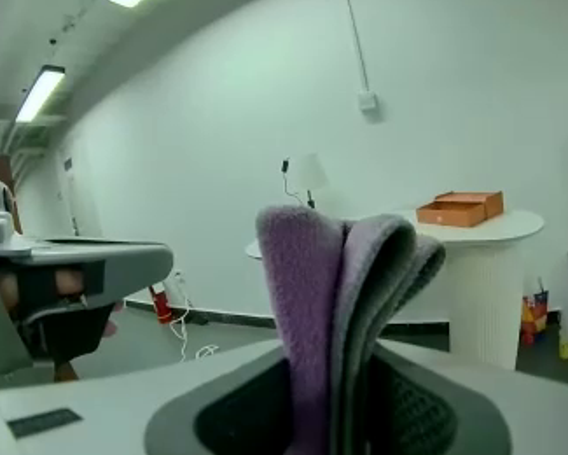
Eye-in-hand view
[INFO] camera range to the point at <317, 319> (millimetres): 88
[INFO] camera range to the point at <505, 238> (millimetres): 583
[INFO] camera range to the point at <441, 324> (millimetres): 1283
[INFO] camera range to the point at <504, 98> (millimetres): 874
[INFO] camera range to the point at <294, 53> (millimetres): 1310
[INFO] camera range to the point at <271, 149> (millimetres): 1525
